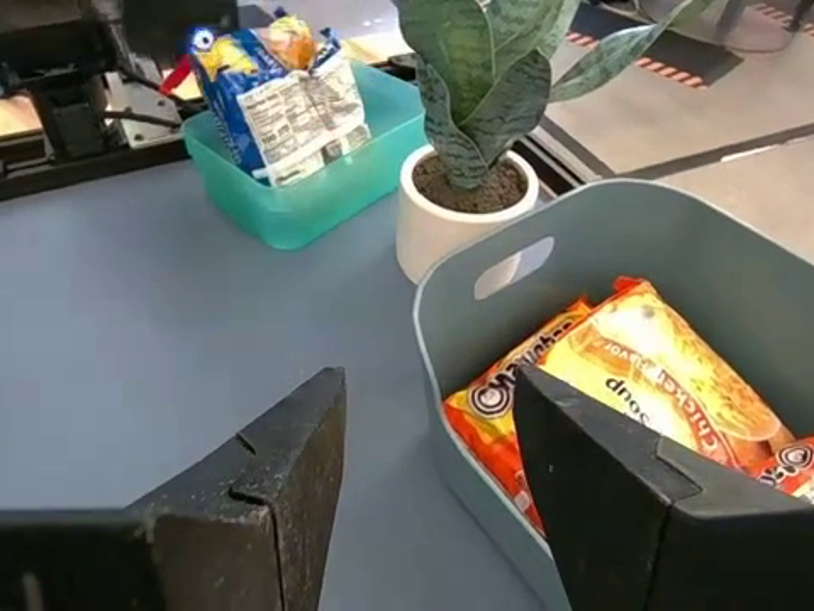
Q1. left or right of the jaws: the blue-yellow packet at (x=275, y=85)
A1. I'm going with left.

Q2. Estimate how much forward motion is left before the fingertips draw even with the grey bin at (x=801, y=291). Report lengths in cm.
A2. Approximately 15.6 centimetres.

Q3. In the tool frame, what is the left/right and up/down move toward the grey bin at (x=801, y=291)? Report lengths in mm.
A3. Go 189 millimetres right and 31 millimetres down.

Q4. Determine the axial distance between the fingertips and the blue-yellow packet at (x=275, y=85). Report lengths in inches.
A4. 13.3 inches or so.

